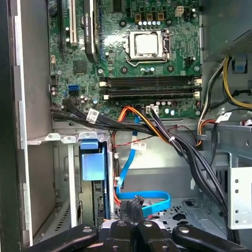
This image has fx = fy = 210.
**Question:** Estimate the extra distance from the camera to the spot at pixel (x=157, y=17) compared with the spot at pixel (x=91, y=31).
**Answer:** The spot at pixel (x=157, y=17) sits 3 inches further back.

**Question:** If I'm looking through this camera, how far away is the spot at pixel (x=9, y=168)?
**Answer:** Estimated at 7 inches.

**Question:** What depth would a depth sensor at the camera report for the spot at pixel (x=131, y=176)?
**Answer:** Estimated at 14 inches.

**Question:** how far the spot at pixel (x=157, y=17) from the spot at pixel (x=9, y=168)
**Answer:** They're about 12 inches apart.

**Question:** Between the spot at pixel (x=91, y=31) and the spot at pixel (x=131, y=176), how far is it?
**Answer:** Approximately 9 inches.

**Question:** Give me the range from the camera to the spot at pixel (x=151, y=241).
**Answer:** Maybe 4 inches.

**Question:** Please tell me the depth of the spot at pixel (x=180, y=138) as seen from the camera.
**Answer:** 12 inches from the camera.

